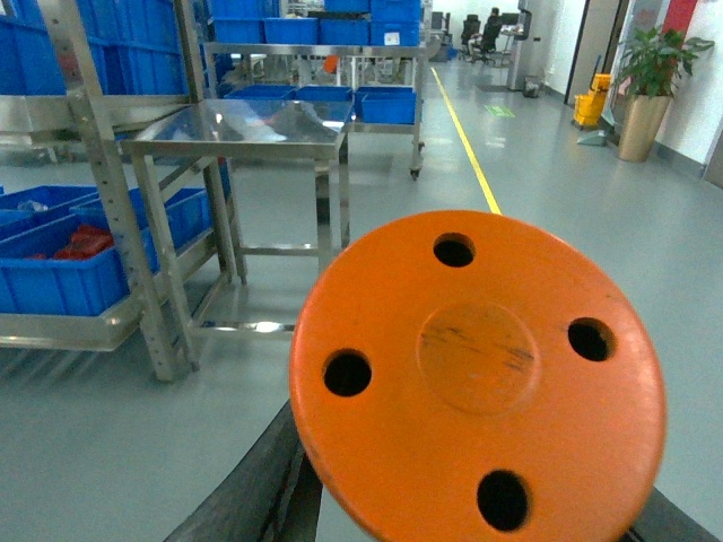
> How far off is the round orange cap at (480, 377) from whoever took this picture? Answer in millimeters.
79 millimeters
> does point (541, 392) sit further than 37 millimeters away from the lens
yes
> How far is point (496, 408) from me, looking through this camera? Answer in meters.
0.077 meters
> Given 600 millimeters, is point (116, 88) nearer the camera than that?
no
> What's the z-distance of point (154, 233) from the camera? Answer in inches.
49.4 inches
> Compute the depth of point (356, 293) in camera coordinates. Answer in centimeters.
8.5 centimeters
